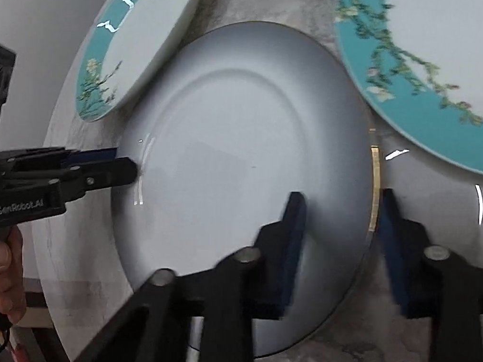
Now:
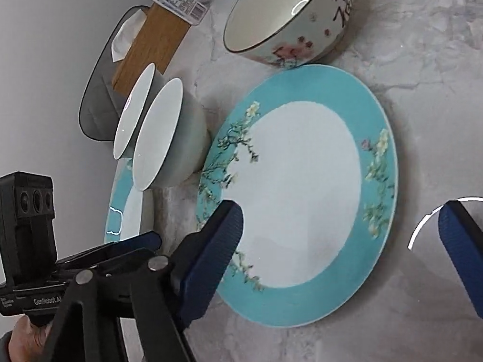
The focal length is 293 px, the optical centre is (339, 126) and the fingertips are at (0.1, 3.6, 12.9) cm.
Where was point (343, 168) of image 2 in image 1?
out of view
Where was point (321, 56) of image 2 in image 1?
out of view
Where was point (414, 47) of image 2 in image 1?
out of view
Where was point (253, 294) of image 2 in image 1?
[461, 126]
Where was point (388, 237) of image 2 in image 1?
out of view
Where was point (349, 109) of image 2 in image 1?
out of view
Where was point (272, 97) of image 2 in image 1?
out of view
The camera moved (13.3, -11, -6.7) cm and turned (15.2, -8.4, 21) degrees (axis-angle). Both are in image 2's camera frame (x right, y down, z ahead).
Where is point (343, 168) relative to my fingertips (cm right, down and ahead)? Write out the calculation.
Match in image 1: out of view, so can't triangulate
Depth ~ 18.5 cm
Right of the camera = (x - centre x) * depth / focal length = (343 - 339) * 18.5 / 293 = 0.3 cm
Down from the camera = (y - centre y) * depth / focal length = (168 - 126) * 18.5 / 293 = 2.7 cm
Offset = (right, down, depth) - fingertips = (0.3, 2.7, 18.5) - (0.1, 3.6, 12.9) = (0.2, -0.9, 5.6) cm
Between the fingers? no
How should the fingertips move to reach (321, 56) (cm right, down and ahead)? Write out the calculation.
Match in image 1: out of view, so can't triangulate
Depth ~ 22.0 cm
Right of the camera = (x - centre x) * depth / focal length = (321 - 339) * 22.0 / 293 = -1.4 cm
Down from the camera = (y - centre y) * depth / focal length = (56 - 126) * 22.0 / 293 = -5.3 cm
Offset = (right, down, depth) - fingertips = (-1.4, -5.3, 22.0) - (0.1, 3.6, 12.9) = (-1.5, -8.9, 9.1) cm
Between the fingers? no
